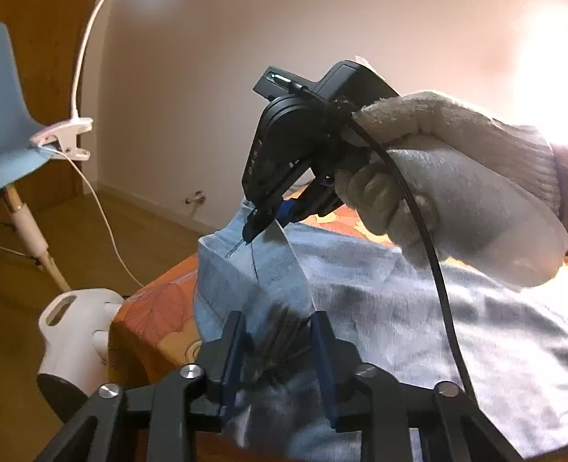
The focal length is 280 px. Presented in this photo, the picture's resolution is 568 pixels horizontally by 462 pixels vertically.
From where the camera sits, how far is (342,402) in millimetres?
65

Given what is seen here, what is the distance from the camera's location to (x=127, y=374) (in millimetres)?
163

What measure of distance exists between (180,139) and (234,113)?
0.249 meters

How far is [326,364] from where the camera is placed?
7.8cm

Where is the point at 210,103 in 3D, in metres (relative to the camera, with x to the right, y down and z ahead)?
(-0.228, -0.406, 0.783)

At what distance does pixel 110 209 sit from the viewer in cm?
105.6

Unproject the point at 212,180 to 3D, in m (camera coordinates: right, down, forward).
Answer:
(-0.236, -0.170, 0.887)

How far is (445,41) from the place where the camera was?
445 millimetres

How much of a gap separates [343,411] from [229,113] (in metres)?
0.835

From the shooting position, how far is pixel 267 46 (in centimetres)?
64.2

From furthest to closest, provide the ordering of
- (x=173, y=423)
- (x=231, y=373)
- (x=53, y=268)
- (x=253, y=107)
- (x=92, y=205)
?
(x=92, y=205), (x=253, y=107), (x=53, y=268), (x=231, y=373), (x=173, y=423)

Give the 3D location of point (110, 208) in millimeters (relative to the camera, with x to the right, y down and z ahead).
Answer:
(-780, -115, 1064)

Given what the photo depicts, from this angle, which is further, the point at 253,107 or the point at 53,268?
the point at 253,107

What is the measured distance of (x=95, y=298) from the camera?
0.302 meters

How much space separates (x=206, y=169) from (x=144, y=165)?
338 millimetres

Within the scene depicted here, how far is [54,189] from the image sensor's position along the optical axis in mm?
1040

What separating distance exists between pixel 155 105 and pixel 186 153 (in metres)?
0.247

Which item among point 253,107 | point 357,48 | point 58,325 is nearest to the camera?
point 58,325

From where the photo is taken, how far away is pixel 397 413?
0.054 m

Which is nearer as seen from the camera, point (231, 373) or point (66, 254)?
point (231, 373)

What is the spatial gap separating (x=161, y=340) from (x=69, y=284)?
748mm

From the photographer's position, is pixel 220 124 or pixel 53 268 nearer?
pixel 53 268

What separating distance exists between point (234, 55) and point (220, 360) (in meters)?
0.839
